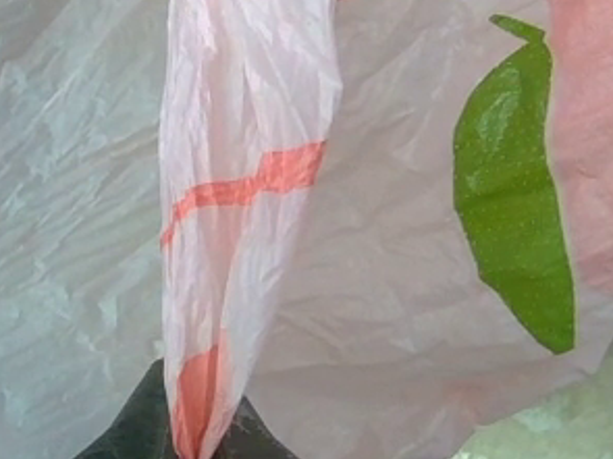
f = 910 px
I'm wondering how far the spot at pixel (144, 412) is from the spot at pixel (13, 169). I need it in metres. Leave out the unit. 0.141
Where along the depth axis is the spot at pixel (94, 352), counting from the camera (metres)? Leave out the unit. 0.226
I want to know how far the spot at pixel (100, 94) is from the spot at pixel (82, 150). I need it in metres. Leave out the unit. 0.017
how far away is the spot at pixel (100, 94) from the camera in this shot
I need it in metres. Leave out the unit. 0.242
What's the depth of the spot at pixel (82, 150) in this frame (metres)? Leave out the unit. 0.239
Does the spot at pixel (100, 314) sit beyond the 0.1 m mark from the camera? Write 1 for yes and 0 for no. 1
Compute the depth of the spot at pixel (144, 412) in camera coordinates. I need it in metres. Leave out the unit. 0.113
